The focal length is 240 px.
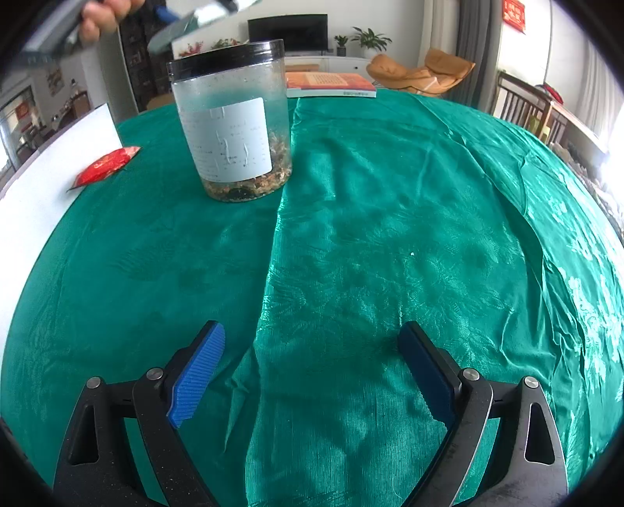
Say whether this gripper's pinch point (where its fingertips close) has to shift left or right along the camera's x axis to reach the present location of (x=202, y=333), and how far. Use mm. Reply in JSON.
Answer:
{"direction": "left", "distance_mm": 50}

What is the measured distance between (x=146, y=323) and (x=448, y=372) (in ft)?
0.545

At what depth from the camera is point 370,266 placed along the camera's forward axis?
0.491ft

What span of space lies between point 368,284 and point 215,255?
0.341 feet

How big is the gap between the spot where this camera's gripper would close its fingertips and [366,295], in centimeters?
3.6

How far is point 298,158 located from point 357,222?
0.344ft

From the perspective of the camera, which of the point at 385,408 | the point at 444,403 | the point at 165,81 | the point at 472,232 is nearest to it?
the point at 444,403

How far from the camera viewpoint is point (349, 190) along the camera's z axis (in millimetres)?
198

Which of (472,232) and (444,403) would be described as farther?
(472,232)

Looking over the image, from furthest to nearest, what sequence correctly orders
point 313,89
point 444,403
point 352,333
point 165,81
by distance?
point 165,81, point 313,89, point 352,333, point 444,403

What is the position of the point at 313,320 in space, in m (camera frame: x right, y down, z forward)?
(0.002, 0.034, 0.129)

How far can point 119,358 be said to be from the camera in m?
0.109

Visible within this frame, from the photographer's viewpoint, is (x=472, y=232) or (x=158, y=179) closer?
(x=472, y=232)

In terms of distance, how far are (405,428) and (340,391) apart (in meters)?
0.040

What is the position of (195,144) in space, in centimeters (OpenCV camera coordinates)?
(-8.6, -8.6, 15.3)

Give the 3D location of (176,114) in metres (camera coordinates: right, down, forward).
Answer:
(-0.276, -0.298, 0.380)

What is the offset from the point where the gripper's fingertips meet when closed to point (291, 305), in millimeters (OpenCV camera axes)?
(-11, -9, 5)

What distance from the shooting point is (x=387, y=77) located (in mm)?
1514

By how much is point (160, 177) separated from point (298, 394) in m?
0.260

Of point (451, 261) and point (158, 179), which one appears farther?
point (158, 179)

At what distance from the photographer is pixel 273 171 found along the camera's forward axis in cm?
18.7

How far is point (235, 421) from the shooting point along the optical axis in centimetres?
9.4

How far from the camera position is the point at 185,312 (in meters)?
0.132

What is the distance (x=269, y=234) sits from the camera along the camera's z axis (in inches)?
6.63

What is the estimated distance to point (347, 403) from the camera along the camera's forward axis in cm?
10.0

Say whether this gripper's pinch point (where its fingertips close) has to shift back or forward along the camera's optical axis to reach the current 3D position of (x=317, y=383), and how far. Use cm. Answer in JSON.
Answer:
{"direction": "back", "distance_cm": 2.2}
